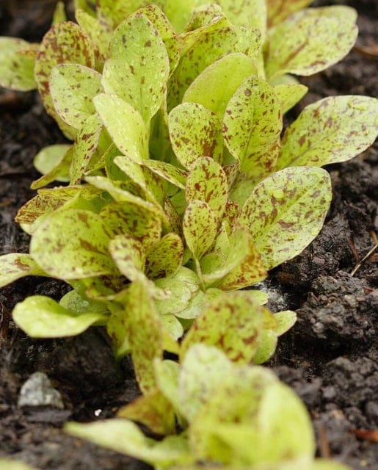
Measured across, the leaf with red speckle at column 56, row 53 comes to 2.2 centimeters.
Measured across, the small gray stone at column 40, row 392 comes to 1.1 centimeters.
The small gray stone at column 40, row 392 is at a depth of 32.3 centimeters.
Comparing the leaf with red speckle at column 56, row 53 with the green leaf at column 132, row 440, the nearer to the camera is the green leaf.
